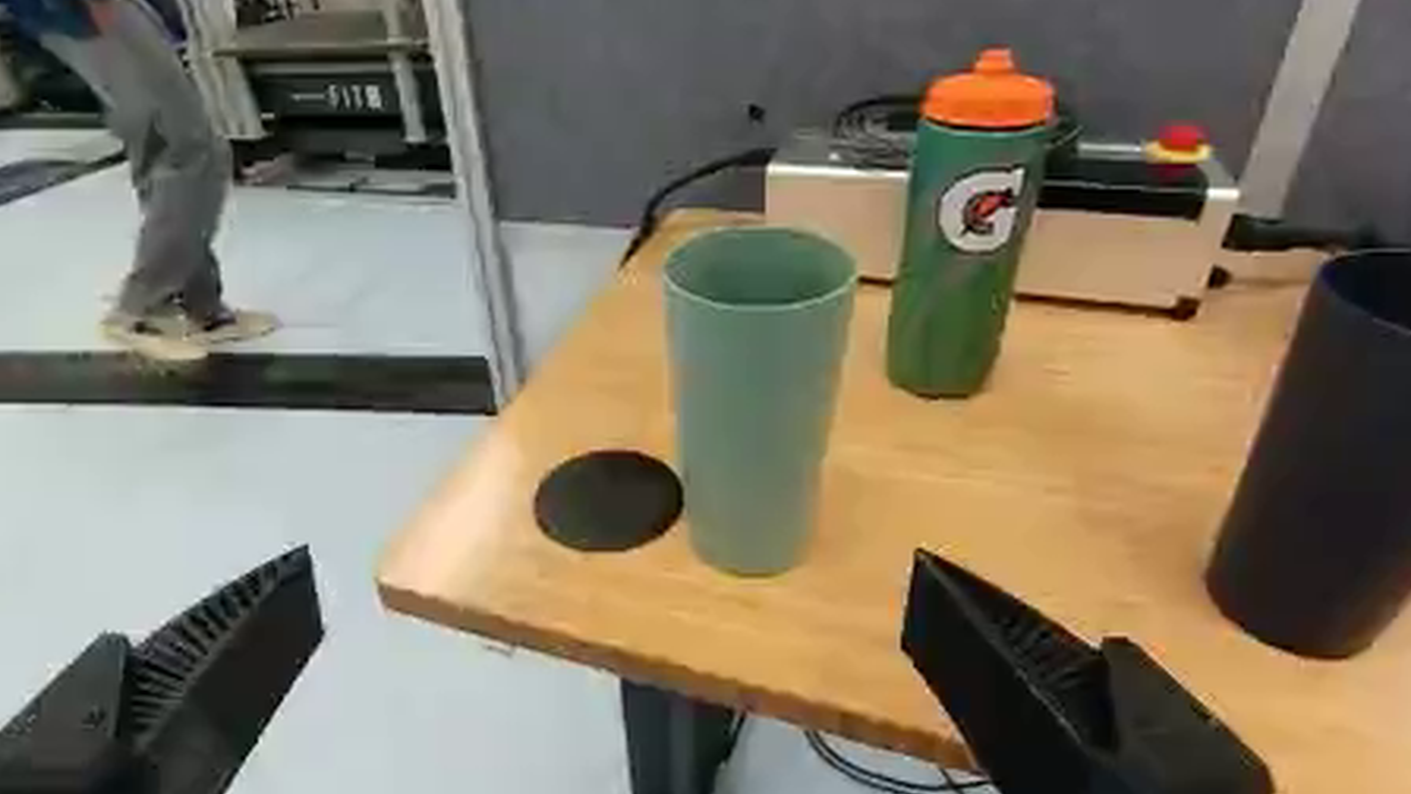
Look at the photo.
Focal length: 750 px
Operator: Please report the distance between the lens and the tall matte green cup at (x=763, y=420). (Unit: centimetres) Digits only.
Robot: 34
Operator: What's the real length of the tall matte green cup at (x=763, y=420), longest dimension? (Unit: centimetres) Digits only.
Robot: 17
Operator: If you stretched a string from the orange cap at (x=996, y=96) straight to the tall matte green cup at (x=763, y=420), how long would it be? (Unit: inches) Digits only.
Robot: 10
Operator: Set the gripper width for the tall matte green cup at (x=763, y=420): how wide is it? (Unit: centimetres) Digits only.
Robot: 7
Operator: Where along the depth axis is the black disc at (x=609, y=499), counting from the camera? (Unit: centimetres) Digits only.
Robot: 46
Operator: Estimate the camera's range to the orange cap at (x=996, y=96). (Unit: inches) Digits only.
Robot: 17
